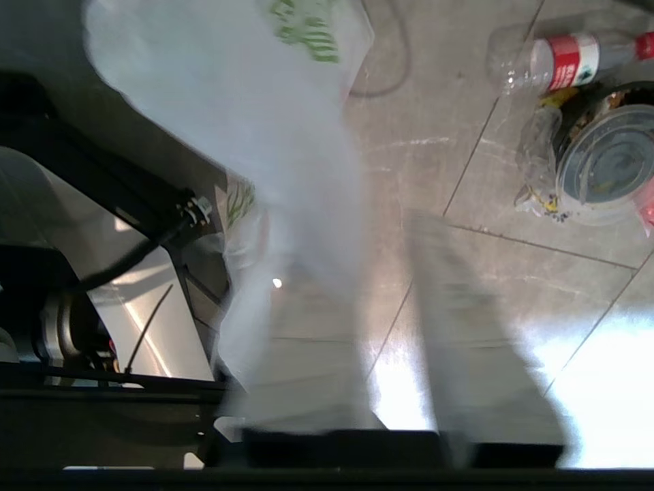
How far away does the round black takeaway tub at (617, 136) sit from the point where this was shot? From the lens, the round black takeaway tub at (617, 136) is about 57.4 cm away.
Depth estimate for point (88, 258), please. The range from the camera to point (88, 258) is 43.2 cm.
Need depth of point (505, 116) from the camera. Point (505, 116) has a depth from the camera of 60.8 cm.
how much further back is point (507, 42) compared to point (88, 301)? The difference in camera distance, point (507, 42) minus point (88, 301), is 9.1 cm.
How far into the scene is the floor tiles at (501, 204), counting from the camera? The scene depth at the floor tiles at (501, 204) is 68.1 cm.
